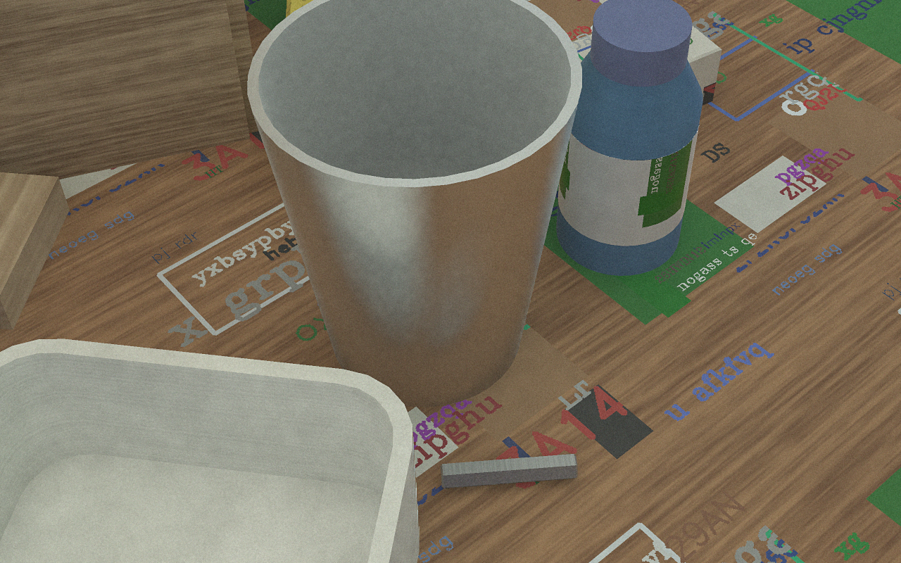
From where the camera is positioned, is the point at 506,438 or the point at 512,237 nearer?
the point at 512,237

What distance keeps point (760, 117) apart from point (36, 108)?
272mm

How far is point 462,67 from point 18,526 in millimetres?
189

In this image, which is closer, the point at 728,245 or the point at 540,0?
the point at 728,245

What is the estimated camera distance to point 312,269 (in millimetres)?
361

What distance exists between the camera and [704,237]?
443 mm

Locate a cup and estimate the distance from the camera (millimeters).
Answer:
[419, 112], 393 millimeters

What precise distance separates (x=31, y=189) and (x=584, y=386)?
20.7 cm

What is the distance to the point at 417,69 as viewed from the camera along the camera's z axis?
1.256ft

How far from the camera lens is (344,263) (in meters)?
0.340

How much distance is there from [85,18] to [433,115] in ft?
0.420

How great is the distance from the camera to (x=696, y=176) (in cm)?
46.4

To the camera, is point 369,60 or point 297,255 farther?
point 297,255

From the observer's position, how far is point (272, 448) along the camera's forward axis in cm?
36.4

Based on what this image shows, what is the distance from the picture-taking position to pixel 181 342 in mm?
414

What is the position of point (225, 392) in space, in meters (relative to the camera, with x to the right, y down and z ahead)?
(-0.063, 0.031, 0.346)

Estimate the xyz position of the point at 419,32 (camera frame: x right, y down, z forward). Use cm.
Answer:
(-0.9, -7.5, 37.4)

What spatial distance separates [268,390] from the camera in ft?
1.124
